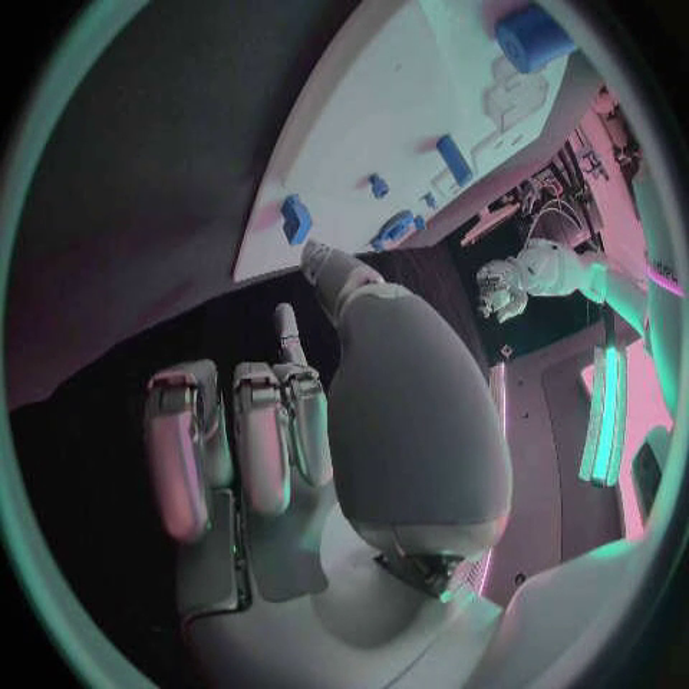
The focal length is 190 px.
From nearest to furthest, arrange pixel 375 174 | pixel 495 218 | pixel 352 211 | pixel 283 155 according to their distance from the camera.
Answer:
pixel 283 155
pixel 375 174
pixel 352 211
pixel 495 218

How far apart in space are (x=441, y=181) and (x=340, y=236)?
0.153m

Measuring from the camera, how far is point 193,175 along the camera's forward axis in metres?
0.075

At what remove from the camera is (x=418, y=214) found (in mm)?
311

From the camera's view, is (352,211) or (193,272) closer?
(193,272)

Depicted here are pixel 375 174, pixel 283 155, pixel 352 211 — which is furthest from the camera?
pixel 352 211

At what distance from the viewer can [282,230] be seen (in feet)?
0.529

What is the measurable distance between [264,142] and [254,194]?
3.6cm

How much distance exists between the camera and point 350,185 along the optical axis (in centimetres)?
13.5

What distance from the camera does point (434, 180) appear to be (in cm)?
20.6

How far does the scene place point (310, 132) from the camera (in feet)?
0.256

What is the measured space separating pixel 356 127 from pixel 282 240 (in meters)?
0.115

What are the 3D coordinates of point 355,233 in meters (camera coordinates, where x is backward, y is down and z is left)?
(-0.255, -0.126, -0.022)

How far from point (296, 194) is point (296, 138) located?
4.8 centimetres

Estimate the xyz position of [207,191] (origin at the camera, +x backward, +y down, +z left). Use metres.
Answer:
(-0.090, -0.077, 0.083)

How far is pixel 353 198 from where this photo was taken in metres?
0.153

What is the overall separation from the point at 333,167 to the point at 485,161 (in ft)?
0.914

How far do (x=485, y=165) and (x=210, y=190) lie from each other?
381mm

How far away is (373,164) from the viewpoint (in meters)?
0.122

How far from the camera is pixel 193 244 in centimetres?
11.6

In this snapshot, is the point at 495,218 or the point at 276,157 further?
the point at 495,218

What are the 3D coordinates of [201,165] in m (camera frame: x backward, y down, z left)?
(-0.074, -0.080, 0.077)

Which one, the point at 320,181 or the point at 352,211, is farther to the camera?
the point at 352,211
